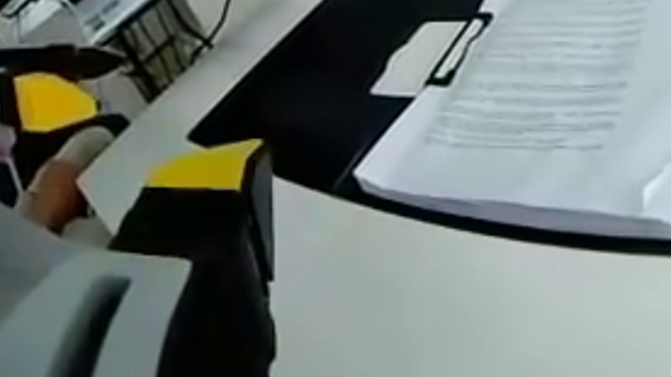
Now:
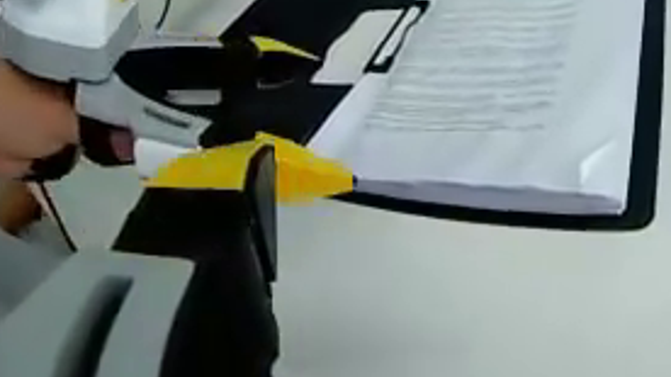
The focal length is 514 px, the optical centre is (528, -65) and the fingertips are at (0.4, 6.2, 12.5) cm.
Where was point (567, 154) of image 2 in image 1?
[629, 176]
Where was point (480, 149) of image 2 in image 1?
[541, 169]
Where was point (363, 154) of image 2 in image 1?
[423, 169]
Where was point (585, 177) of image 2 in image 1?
[647, 200]
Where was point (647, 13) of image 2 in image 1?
out of view
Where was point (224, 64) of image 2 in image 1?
[281, 73]
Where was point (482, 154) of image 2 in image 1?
[543, 174]
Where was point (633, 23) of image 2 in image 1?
out of view
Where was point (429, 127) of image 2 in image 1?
[489, 144]
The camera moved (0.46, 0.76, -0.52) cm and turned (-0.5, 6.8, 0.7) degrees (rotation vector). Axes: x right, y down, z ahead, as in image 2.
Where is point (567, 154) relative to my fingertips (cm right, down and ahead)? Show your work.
Match in image 1: (629, 176)
Lens distortion: too large to triangulate
Estimated depth ≈ 26.6 cm
Right of the camera ≈ 2.2 cm
Down from the camera ≈ 12.1 cm
From the fingertips = (right, down, depth) − fingertips = (2.2, 12.1, 26.6) − (0.4, 6.2, 12.5) = (1.8, 5.9, 14.1) cm
Between the fingers? no
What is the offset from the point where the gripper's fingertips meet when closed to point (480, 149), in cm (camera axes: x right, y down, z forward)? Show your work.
Match in image 1: (541, 169)
Lens distortion: too large to triangulate
Estimated depth ≈ 28.4 cm
Right of the camera ≈ -2.8 cm
Down from the camera ≈ 12.6 cm
From the fingertips = (right, down, depth) − fingertips = (-2.8, 12.6, 28.4) − (0.4, 6.2, 12.5) = (-3.2, 6.4, 15.9) cm
Between the fingers? no
